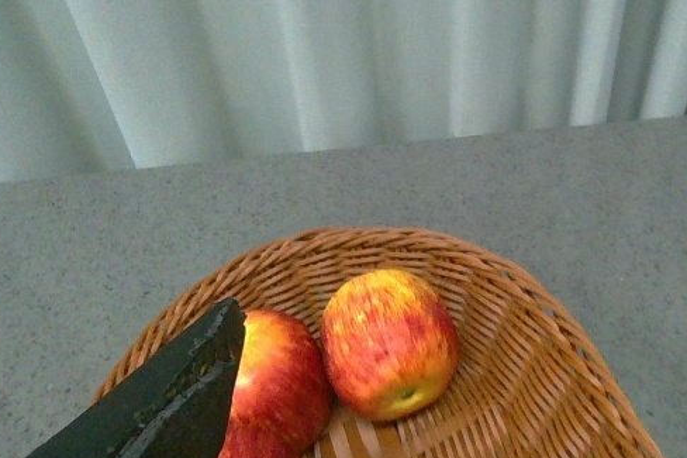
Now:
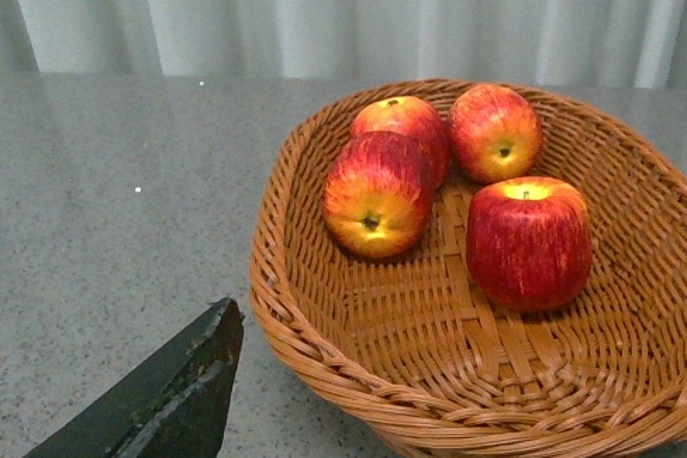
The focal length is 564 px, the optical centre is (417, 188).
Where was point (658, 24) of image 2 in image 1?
[592, 51]
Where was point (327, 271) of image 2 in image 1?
out of view
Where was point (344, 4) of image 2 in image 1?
[193, 69]
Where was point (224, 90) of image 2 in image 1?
[52, 210]
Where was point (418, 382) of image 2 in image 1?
out of view
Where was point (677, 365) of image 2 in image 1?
out of view
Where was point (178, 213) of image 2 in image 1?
out of view
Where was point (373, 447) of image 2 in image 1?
out of view
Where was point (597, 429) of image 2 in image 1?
out of view
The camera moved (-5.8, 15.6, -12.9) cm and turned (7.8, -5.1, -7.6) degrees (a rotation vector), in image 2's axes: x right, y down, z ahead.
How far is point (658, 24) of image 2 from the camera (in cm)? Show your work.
Match in image 1: (592, 51)
Lens distortion: small
Without the rotation = (592, 51) rotated by (-7.8, 5.1, 7.6) degrees = (656, 155)
Parallax in y = 155 - 24 = 131 px
Pixels from centre = 155 - 188 = -33 px
Depth = (focal length * move down - pixels from centre * move ahead) / parallax = (564 * 15.6 - (-33) * (-12.9)) / 131 = (8798.4 - 425.7) / 131 = 8372.7 / 131 = 63.9 cm
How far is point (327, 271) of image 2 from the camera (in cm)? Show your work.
Match in image 1: out of view, so can't triangulate
Estimated depth: about 30.9 cm
